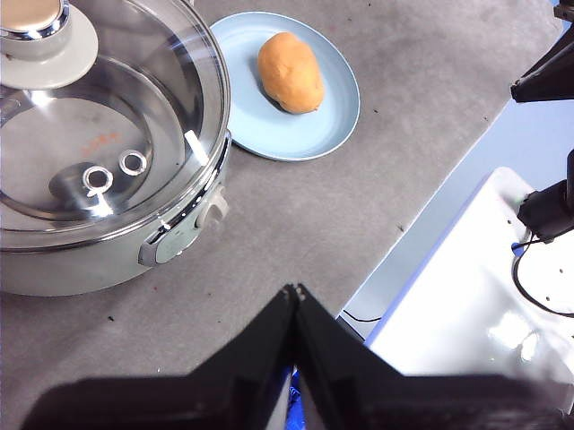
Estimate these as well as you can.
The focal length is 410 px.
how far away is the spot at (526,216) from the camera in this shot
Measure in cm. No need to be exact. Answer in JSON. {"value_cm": 52}
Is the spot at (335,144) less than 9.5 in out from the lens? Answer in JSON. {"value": false}
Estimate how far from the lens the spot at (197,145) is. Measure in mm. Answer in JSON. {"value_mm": 298}
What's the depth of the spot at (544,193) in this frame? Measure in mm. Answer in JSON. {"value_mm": 506}
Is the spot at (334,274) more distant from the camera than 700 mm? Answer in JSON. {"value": false}
